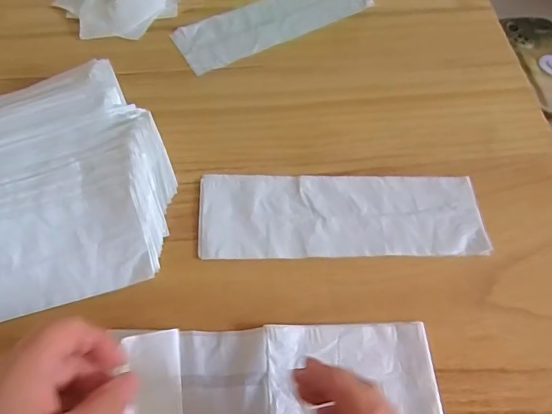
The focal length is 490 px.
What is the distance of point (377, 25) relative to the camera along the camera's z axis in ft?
1.90

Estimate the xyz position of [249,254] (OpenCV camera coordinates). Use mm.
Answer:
(-23, 41, 423)

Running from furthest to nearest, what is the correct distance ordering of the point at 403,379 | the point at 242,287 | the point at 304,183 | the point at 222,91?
the point at 222,91, the point at 304,183, the point at 242,287, the point at 403,379

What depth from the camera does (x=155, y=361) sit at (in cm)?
36.8

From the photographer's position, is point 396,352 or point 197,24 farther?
point 197,24

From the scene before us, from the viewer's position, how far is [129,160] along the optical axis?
0.41 metres

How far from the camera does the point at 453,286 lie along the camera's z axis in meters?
0.42

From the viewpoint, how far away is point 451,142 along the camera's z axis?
50.5 cm

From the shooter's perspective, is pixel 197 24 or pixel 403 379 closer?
pixel 403 379

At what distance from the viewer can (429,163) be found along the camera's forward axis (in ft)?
1.59

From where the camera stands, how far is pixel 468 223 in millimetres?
446

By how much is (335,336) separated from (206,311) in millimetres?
106

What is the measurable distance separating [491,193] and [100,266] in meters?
0.36

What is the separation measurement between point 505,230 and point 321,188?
17.0 cm

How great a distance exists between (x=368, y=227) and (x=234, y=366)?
6.64 inches

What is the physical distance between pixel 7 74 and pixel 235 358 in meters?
0.41

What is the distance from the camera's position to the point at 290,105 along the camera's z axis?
52.3 cm

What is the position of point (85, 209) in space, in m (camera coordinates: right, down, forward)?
(-0.163, 0.002, 0.412)

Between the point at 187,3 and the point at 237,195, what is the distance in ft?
0.91

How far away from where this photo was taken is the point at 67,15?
0.56 meters

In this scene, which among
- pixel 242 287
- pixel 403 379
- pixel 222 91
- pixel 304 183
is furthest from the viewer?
pixel 222 91

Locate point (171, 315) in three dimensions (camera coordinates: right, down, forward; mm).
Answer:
(-85, 89, 398)
